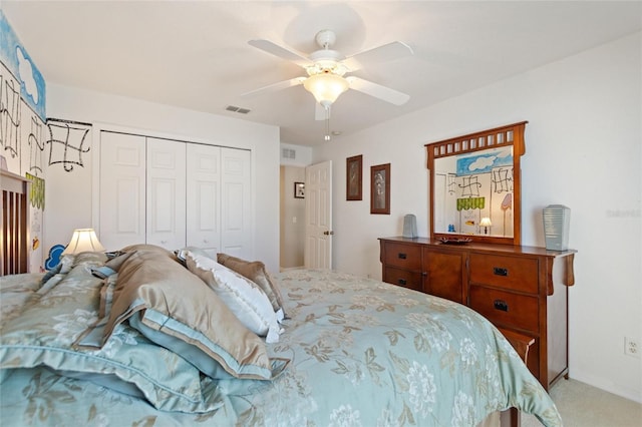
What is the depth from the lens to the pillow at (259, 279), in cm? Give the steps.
Edge pixels: (216, 253), (285, 313)
Real size across the line of sight ≈ 41.8 cm
Size in pixels = √((285 − 216)² + (313 − 253)²) = 91 px
Focal length ≈ 300 px
Depth = focal length × real size ÷ size in pixels = 300 × 41.8 ÷ 91 = 137.8 cm
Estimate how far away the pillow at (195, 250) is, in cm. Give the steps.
Edge pixels: (176, 256), (216, 252)
Real size across the line of sight ≈ 17.9 cm
Size in pixels = √((216 − 176)² + (256 − 252)²) = 40 px
Depth = focal length × real size ÷ size in pixels = 300 × 17.9 ÷ 40 = 134.2 cm
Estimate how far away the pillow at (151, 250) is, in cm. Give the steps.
Edge pixels: (118, 251), (176, 255)
Real size across the line of sight ≈ 29.7 cm
Size in pixels = √((176 − 118)² + (255 − 251)²) = 58 px
Depth = focal length × real size ÷ size in pixels = 300 × 29.7 ÷ 58 = 153.6 cm
